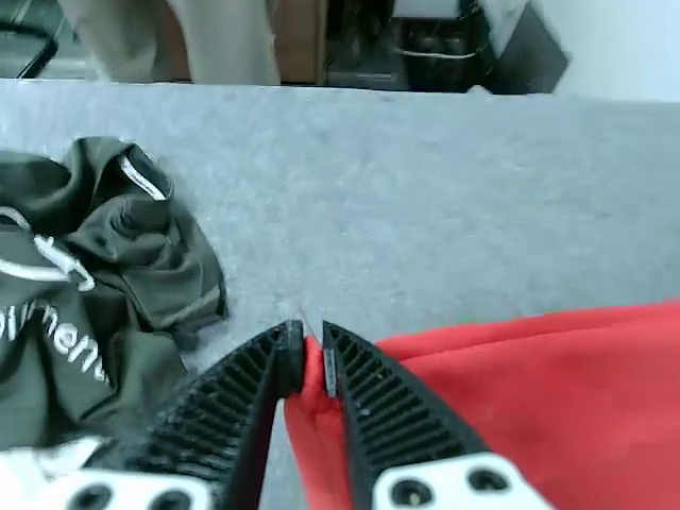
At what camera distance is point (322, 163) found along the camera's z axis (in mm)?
454

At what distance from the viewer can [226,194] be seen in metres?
0.434

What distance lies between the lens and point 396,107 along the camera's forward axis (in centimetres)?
49.3

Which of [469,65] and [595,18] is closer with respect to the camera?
[595,18]

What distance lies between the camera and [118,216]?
36.0 cm

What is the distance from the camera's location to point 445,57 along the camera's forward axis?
4.949ft

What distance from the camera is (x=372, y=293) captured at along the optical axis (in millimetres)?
380

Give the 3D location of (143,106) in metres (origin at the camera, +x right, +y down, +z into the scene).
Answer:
(-0.186, -0.146, 0.493)

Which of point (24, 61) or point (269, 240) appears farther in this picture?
point (24, 61)

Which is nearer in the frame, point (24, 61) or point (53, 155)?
point (53, 155)

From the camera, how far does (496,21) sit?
51.75 inches

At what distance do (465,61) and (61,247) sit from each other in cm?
145.4

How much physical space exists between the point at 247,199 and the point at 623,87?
775mm

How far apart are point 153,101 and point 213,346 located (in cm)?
28.0

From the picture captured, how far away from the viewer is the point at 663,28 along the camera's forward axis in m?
0.752

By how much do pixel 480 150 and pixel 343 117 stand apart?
13.7 cm

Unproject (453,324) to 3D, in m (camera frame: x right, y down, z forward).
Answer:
(0.096, 0.057, 0.367)

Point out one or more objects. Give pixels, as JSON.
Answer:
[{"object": "red shirt", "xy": [531, 393]}]
